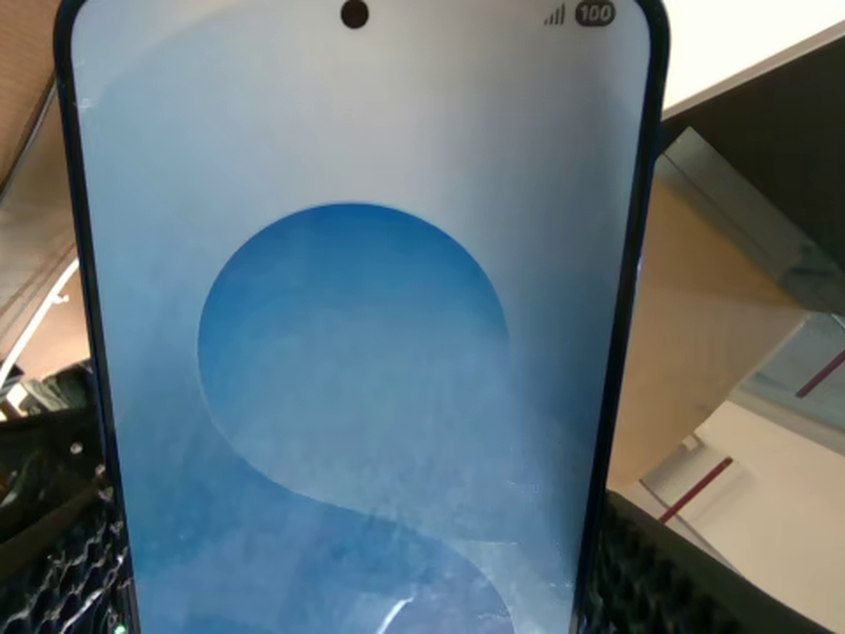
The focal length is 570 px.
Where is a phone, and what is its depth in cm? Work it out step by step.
Location: (361, 164)
Edge pixels: (88, 316), (629, 316)
Size in pixels = 629 - 88 = 541 px
Real size ≈ 8.0 cm
Distance = focal length * real size / size in pixels = 570 * 8.0 / 541 = 8.4 cm
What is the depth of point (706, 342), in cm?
87.4
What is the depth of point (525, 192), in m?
0.079
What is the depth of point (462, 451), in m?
0.090
